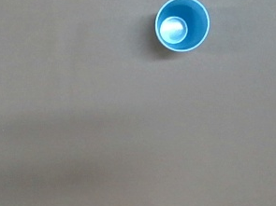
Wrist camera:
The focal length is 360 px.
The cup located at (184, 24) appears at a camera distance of 628 millimetres.
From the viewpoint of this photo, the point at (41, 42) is 642 millimetres away.
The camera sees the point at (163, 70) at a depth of 651 millimetres.
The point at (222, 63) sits 651 millimetres from the camera.
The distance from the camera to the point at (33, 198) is 677 millimetres.
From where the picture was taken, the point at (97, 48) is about 645 millimetres away.
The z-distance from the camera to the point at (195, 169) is 673 millimetres.
